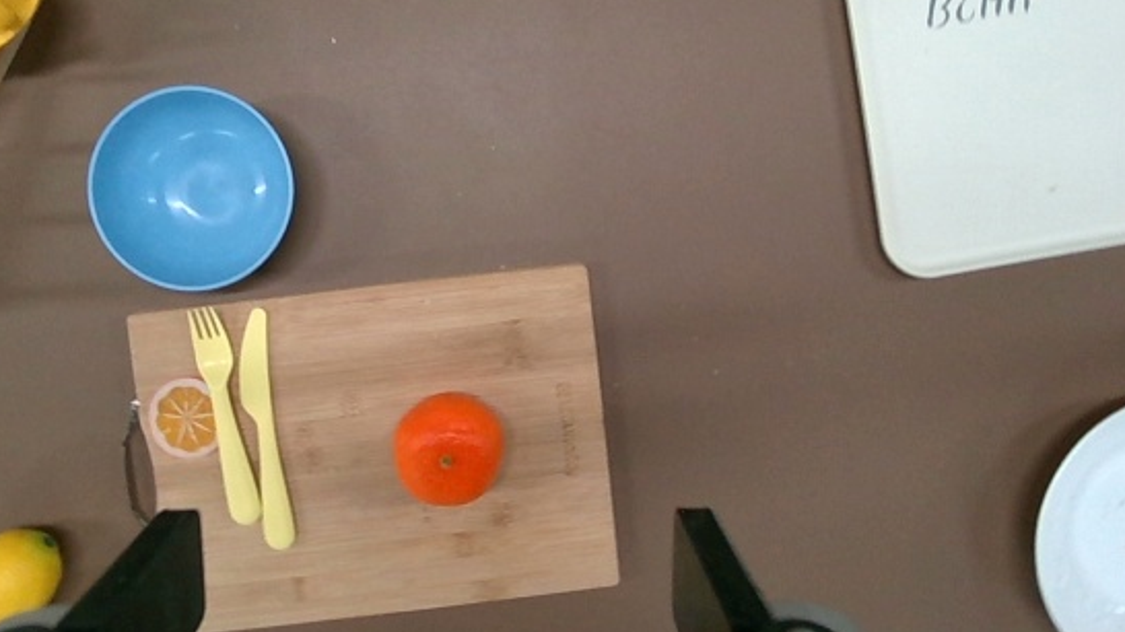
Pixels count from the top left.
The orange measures 7.2 centimetres across.
